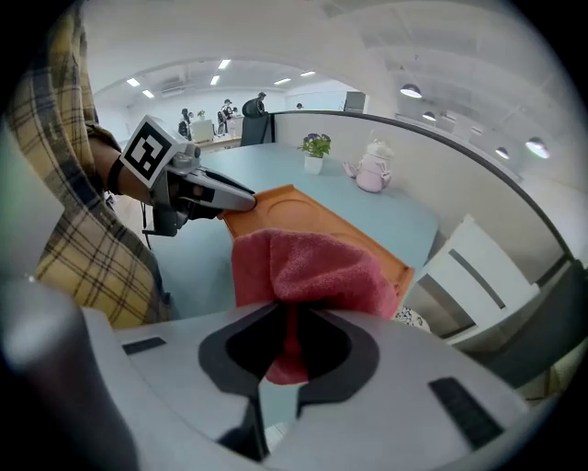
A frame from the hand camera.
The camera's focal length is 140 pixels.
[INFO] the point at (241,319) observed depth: 2.6in.
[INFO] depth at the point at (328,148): 18.0in.
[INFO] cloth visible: True.
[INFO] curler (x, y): Not in frame.
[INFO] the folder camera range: Folder not visible.
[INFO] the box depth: 7.8in.
